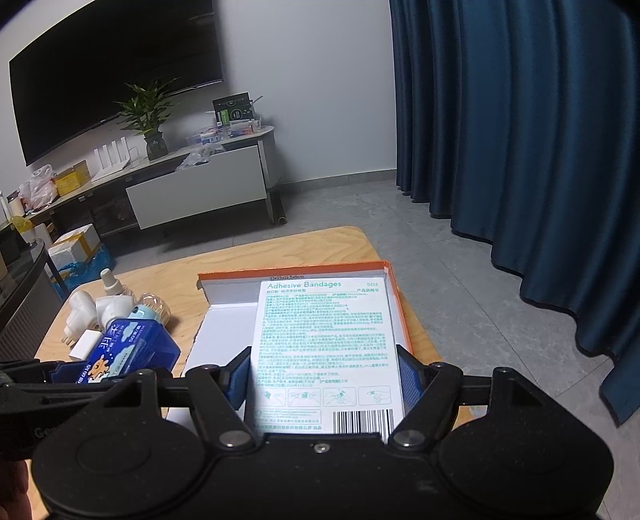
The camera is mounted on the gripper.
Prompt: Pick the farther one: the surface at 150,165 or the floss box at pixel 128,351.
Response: the surface at 150,165

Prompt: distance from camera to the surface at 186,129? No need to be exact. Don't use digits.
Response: four feet

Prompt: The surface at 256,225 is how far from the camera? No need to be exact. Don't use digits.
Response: five feet

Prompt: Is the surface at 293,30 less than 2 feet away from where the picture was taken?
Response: no

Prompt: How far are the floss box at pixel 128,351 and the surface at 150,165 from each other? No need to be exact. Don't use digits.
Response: four feet

